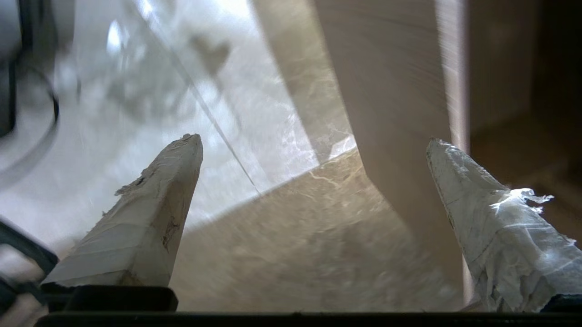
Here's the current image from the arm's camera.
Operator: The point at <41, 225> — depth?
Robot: 651 millimeters
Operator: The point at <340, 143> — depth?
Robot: 720 millimeters
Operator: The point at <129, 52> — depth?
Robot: 514 millimeters
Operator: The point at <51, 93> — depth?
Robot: 521 millimeters
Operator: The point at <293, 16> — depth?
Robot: 547 millimeters
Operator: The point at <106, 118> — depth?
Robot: 566 millimeters
